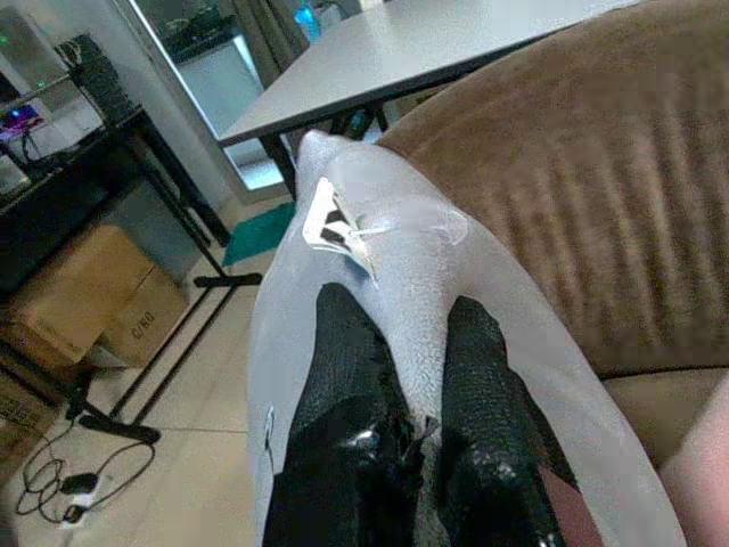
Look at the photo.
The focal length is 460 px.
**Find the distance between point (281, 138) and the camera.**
Somewhere near 31.1 inches.

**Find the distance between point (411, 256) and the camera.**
Somewhere near 3.2 inches.

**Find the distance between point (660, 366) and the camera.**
Somewhere near 19.6 inches.

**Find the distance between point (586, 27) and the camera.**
Somewhere near 19.1 inches.

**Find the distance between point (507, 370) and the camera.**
Somewhere near 2.6 inches.

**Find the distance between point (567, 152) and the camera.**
Somewhere near 18.8 inches.

